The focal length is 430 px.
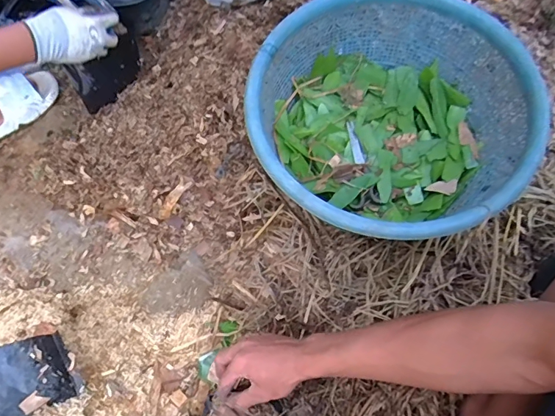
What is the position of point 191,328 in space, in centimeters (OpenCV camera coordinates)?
(-14.9, 20.7, 70.9)

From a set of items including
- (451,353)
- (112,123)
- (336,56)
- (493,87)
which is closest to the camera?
(451,353)

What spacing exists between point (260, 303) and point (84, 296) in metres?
0.340

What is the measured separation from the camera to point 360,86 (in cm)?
68.3

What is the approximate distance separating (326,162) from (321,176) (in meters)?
0.023

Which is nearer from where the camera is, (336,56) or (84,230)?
(336,56)

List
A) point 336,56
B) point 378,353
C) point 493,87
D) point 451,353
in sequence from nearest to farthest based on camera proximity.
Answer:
point 451,353 < point 378,353 < point 493,87 < point 336,56

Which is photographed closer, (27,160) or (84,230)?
(84,230)

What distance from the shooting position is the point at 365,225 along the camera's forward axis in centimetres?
49.0

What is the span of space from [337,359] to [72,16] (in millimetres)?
695

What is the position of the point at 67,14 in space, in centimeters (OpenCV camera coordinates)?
(-35.5, -32.3, 72.9)

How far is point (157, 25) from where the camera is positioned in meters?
1.177

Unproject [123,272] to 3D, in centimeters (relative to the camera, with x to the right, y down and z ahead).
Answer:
(-29.3, 12.3, 78.7)

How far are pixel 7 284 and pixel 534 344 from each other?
821 millimetres

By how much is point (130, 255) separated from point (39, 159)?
1.098 feet

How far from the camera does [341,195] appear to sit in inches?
23.84

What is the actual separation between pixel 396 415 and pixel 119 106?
2.664 feet

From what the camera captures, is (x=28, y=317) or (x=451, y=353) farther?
(x=28, y=317)

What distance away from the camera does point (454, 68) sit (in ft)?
2.211

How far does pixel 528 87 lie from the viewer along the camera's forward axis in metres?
0.582

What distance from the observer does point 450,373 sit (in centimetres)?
42.2

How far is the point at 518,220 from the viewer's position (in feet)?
2.274

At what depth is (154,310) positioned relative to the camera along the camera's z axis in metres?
0.735
